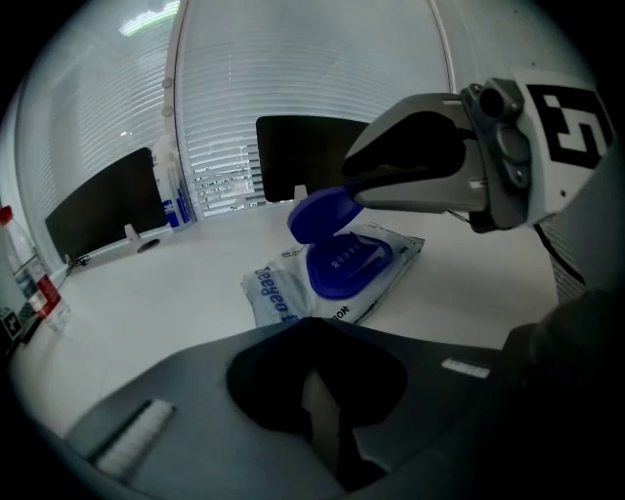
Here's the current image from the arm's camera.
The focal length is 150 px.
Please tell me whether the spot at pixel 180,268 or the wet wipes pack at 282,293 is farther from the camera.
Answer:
the spot at pixel 180,268
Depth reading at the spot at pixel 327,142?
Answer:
roughly 14.2in
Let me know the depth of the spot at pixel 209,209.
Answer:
roughly 15.4in
